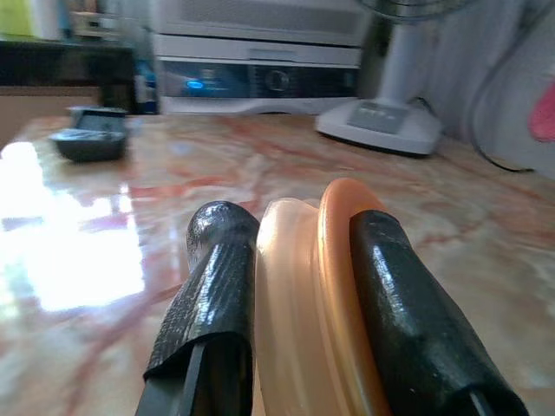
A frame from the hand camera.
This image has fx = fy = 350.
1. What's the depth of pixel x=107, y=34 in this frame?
0.927 m
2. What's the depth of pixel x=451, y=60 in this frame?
0.789 m
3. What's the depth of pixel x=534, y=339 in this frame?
0.279 m
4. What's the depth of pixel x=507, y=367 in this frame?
0.252 m
